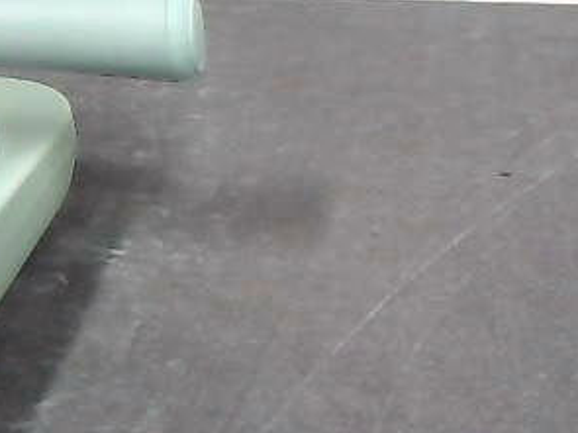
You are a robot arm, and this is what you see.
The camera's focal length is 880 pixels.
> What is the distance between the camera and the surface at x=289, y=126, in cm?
Around 50.2 cm.
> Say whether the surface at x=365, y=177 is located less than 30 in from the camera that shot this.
yes
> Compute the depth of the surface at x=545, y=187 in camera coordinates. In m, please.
I'd estimate 0.434 m.
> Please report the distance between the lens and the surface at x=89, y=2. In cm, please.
30.0 cm, roughly.
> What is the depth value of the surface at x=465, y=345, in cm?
It's about 32.7 cm away.
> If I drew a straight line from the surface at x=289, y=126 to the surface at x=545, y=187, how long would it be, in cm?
It's about 14.9 cm.
